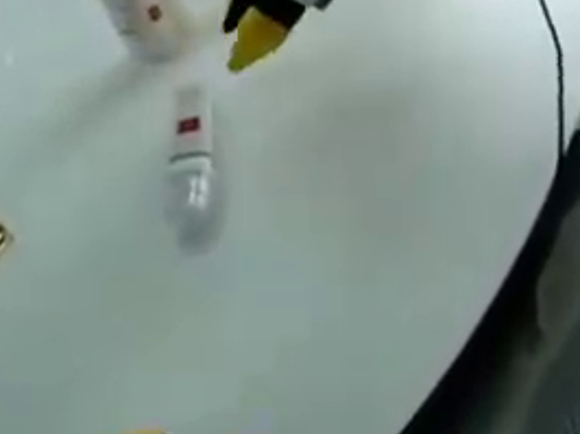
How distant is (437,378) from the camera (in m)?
0.208

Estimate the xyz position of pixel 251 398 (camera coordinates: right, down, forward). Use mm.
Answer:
(-16, 88, 213)

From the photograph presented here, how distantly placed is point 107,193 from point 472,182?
24.8cm

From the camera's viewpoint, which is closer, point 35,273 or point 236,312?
point 236,312

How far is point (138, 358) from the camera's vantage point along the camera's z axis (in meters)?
0.232

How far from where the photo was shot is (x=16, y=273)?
27.9cm

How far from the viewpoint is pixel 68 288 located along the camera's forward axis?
266 millimetres

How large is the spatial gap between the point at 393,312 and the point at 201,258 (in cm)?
11.5

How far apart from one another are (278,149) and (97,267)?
0.471 feet

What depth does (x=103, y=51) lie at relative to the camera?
17.84 inches

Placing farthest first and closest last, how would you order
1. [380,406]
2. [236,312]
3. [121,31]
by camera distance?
[121,31]
[236,312]
[380,406]

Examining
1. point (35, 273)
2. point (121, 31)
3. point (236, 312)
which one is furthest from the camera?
point (121, 31)

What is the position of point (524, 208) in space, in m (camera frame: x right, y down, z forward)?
(0.146, -0.006, 0.259)

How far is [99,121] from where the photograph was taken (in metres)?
0.371

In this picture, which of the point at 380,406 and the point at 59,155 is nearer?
the point at 380,406

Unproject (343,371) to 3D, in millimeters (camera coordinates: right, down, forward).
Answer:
(28, 74, 217)

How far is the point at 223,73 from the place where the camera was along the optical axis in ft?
1.250

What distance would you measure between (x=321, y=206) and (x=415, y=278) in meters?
0.073

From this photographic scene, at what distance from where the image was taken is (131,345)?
0.778ft

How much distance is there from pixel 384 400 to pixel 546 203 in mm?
157

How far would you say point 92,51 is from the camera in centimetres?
45.8

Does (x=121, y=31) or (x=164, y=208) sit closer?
(x=164, y=208)

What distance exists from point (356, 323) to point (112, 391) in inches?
5.24
